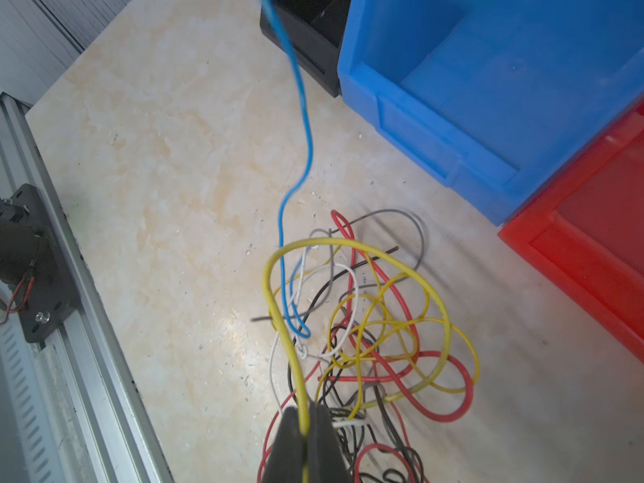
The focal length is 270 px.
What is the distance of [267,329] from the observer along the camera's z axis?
22.6cm

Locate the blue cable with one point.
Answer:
(303, 105)

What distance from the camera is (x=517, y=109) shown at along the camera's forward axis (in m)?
0.22

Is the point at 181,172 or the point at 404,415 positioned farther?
the point at 181,172

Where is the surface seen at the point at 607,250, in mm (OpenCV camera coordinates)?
(183, 6, 185)

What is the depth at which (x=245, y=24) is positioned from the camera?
0.33 m

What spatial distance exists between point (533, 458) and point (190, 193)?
34.0 centimetres

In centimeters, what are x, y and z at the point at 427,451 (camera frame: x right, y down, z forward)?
(7.0, 13.1, 17.9)

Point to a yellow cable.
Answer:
(326, 240)

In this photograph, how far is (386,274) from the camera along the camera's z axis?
0.706 ft

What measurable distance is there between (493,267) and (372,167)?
0.12m

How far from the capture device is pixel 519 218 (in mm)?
165

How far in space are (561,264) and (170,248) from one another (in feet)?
1.03

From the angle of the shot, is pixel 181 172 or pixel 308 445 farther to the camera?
pixel 181 172

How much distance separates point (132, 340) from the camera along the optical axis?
255mm

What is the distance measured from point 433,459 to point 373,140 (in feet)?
0.76

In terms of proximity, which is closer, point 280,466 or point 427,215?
point 280,466

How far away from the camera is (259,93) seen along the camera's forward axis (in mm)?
296

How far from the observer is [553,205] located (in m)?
0.16
